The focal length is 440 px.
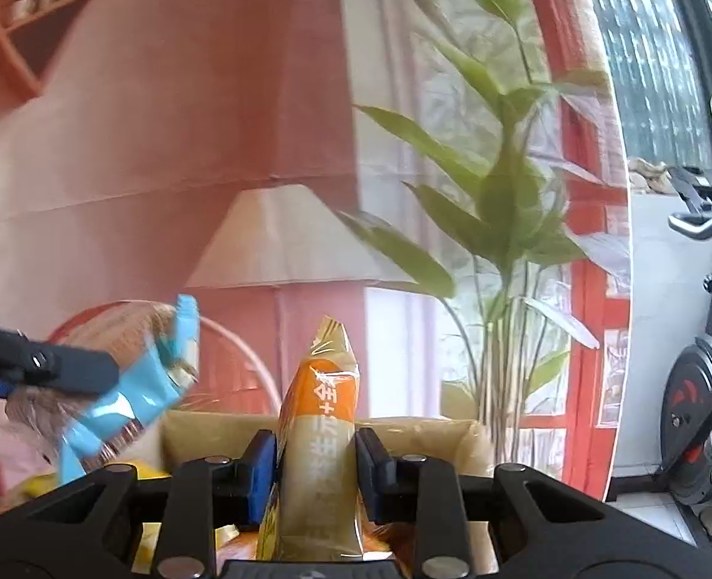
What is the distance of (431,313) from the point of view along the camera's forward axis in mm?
549

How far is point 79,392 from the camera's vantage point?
141 mm

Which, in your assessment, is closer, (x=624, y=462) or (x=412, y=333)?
(x=412, y=333)

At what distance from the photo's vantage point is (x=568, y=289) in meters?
0.548

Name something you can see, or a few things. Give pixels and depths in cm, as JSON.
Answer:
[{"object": "cardboard box", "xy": [472, 439], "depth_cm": 29.5}, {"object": "upright orange snack pouch", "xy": [319, 439], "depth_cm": 12.2}]

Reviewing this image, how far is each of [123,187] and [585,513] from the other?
590mm

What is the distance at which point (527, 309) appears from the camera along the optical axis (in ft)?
1.777

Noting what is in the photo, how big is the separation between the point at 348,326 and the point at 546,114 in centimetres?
38.1

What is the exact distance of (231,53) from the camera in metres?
0.504

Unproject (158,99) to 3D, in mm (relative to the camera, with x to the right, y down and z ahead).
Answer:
(-248, -252, 506)

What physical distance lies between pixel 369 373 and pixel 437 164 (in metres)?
0.270

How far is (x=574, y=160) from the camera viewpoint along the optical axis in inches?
20.90

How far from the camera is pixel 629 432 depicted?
133.1 cm

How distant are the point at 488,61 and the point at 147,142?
17.73 inches

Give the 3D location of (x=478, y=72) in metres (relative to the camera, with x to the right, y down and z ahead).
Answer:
(0.162, -0.280, 0.518)

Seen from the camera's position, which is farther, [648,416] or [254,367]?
[648,416]

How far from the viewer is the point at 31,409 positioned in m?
0.143
